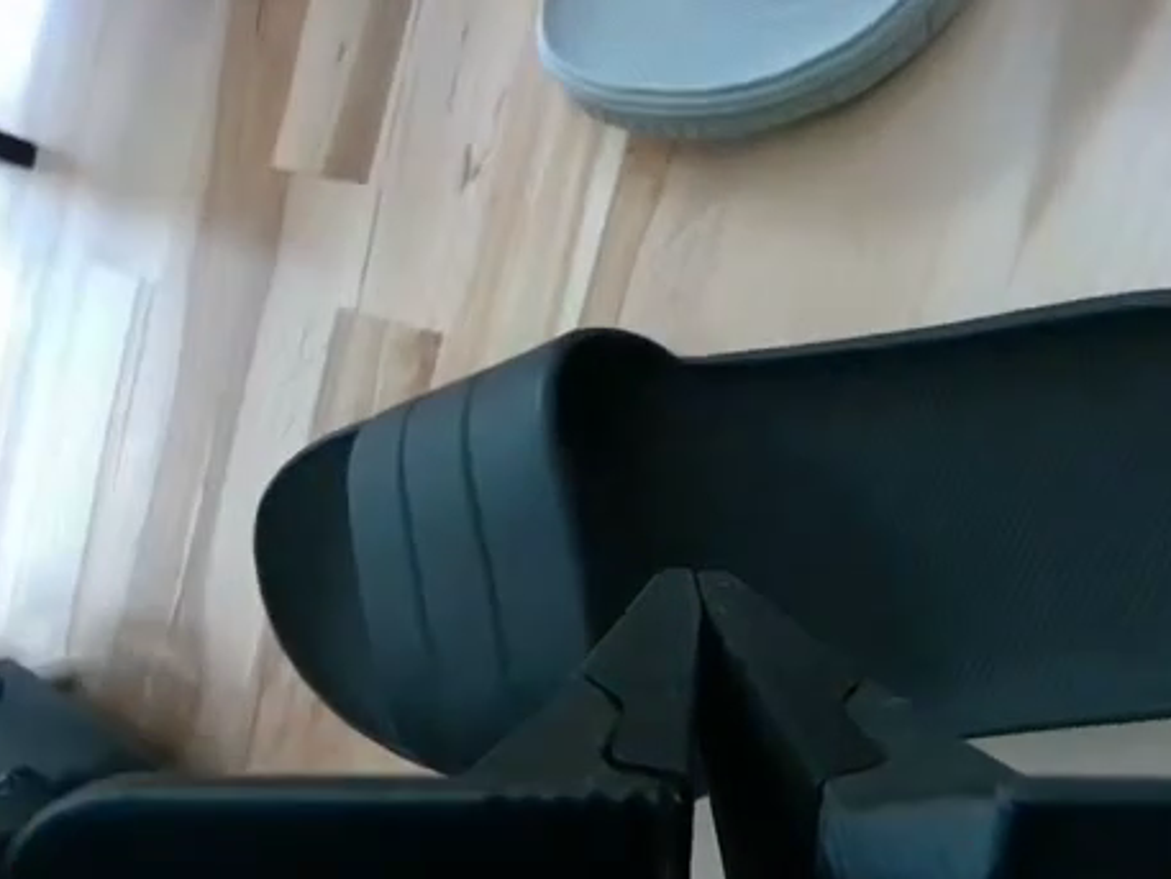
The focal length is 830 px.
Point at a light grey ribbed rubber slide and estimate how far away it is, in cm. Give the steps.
Location: (685, 67)
Edge pixels: (547, 69), (898, 69)
Size in pixels = 898 - 547 = 351 px
Actual size: about 8.8 cm
Depth = focal length * actual size / size in pixels = 830 * 8.8 / 351 = 20.8 cm
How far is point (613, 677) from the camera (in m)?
0.073
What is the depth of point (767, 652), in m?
0.080
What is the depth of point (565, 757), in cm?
6.0
